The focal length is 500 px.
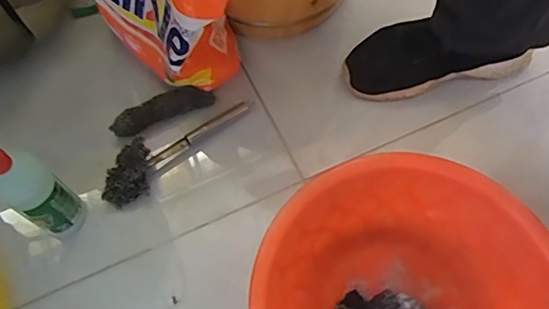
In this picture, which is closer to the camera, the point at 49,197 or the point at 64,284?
the point at 49,197

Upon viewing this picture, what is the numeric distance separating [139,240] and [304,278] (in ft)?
0.767

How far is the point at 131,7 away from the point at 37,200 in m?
0.290

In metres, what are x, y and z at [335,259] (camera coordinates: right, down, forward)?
(0.083, 0.142, 0.682)

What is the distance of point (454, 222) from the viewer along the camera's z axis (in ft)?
2.133

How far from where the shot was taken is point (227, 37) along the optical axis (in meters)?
0.773

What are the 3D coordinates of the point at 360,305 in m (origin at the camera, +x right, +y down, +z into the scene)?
(0.110, 0.191, 0.639)

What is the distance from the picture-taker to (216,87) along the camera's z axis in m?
0.787

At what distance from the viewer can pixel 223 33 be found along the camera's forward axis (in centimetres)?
76.3

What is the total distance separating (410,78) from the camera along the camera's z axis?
2.534 ft

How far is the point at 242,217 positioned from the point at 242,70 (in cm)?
24.0

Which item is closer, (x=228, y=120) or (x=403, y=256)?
(x=403, y=256)

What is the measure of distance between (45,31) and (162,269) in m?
0.449

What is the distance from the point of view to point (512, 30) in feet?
2.217

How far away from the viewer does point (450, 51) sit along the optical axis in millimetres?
758

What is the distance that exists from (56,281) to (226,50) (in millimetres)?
403

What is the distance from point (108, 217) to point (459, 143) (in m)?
0.638

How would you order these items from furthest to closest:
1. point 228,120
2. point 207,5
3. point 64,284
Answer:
point 228,120 → point 64,284 → point 207,5

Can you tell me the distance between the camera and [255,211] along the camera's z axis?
0.718m

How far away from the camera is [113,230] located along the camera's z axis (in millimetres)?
702

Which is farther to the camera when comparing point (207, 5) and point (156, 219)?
point (156, 219)

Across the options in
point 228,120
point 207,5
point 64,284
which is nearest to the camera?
point 207,5

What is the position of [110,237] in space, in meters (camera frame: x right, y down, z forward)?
(-0.227, 0.115, 0.699)
